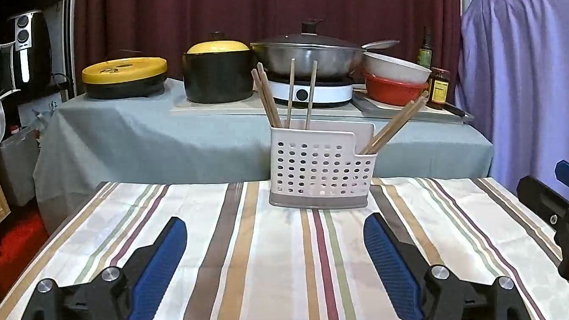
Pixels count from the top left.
distance between the striped cloth @ (277, 318) and the white perforated utensil basket @ (317, 166) - 0.25 metres
width (the white perforated utensil basket) - 0.18 metres
lens-to-white perforated utensil basket distance - 0.43 metres
